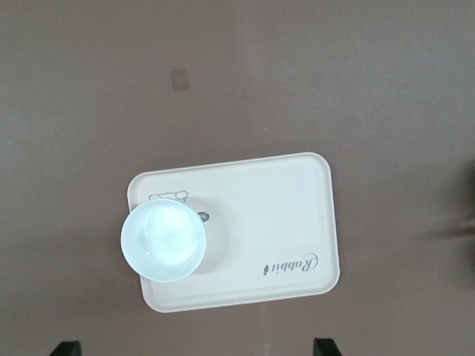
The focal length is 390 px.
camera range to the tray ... 59.3 cm
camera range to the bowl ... 58.5 cm
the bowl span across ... 12.0 cm
